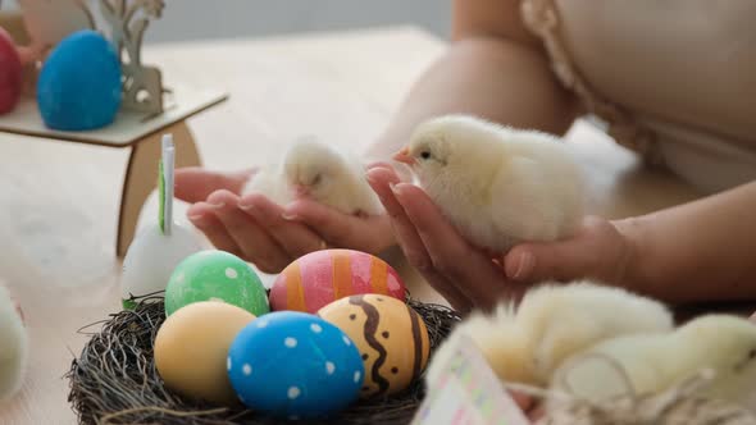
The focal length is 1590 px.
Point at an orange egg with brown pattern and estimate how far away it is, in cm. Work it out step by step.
Location: (383, 339)
Edge pixels: (351, 296), (413, 380)
Apparent size = sqrt((413 - 351)^2 + (380 - 296)^2) = 104 px
True size ≈ 4.4 cm
Depth = focal length * true size / apparent size = 1590 * 4.4 / 104 = 67.3 cm
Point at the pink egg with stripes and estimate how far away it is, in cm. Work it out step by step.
Location: (333, 279)
Edge pixels: (271, 288), (395, 272)
Apparent size = sqrt((395 - 271)^2 + (288 - 272)^2) = 125 px
True size ≈ 5.6 cm
Depth = focal length * true size / apparent size = 1590 * 5.6 / 125 = 71.2 cm
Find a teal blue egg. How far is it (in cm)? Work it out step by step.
Location: (80, 83)
Edge pixels: (67, 129), (94, 31)
Apparent size = sqrt((94 - 67)^2 + (129 - 31)^2) = 102 px
True size ≈ 5.8 cm
Depth = focal length * true size / apparent size = 1590 * 5.8 / 102 = 90.4 cm
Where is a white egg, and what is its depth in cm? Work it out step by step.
Location: (155, 259)
Edge pixels: (121, 291), (189, 228)
Apparent size = sqrt((189 - 121)^2 + (291 - 228)^2) = 93 px
True size ≈ 4.5 cm
Depth = focal length * true size / apparent size = 1590 * 4.5 / 93 = 76.9 cm
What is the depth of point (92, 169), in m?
1.06
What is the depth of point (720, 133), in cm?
98.5
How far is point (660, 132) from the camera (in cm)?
104.2
